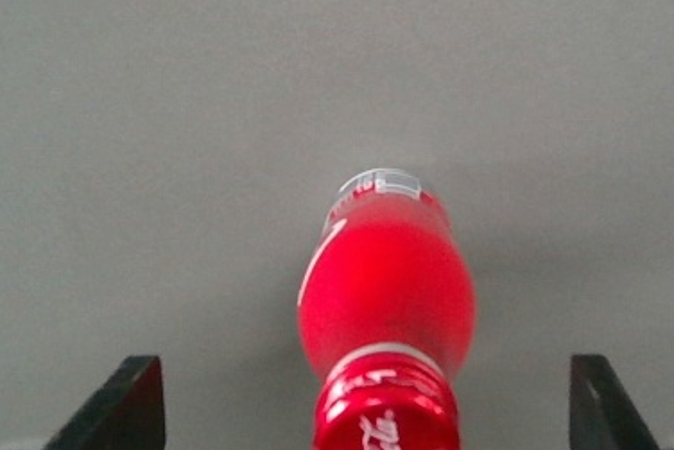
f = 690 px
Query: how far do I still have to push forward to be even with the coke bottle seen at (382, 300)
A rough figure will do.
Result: 1 cm
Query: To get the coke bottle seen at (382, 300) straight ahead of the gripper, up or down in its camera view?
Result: up
